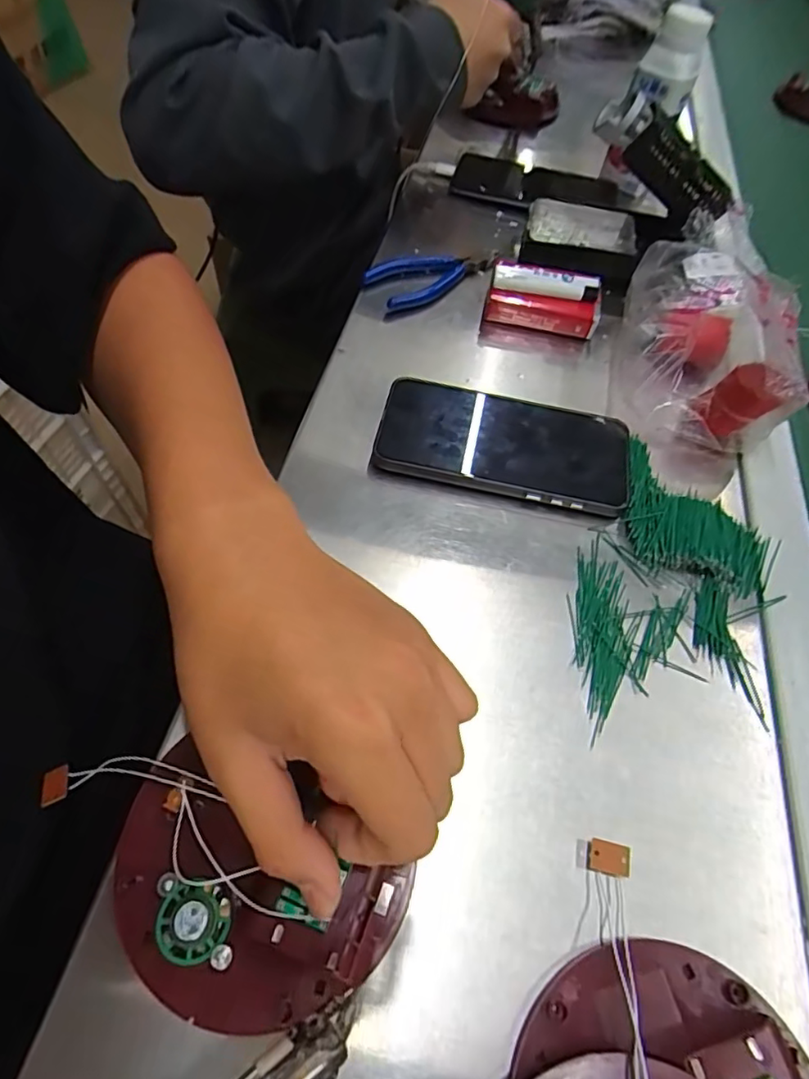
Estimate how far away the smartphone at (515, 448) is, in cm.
36.9
